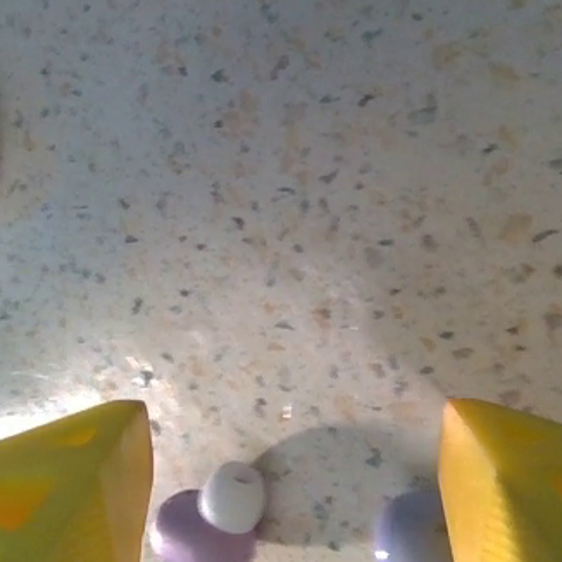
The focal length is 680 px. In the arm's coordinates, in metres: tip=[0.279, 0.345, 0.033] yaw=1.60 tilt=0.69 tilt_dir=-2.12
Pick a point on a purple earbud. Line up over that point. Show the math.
Purple earbud: pixel (207, 524)
Where the gripper would land: (373, 381)
Offset right in the picture ~ -0.029 m
Offset up in the picture ~ -0.031 m
Picture right, in the arm's axes = (cos(yaw), sin(yaw)) = (cos(1.60), sin(1.60)) = (-0.029, 1.000)
Picture up, in the arm's axes = (-sin(yaw), cos(yaw)) = (-1.000, -0.029)
Move = offset right * picture right + offset up * picture up = -0.029 * (-0.029, 1.000) + (-0.031) * (-1.000, -0.029) = (0.032, -0.028) m
New position = tip + move = (0.279, 0.345) + (0.032, -0.028) = (0.311, 0.317) m
Length of the move = sqrt(0.032**2 + (-0.028)**2) = 0.043 m
Lined up to begin with (within 0.02 m)? 0.043 >= 0.02, so no
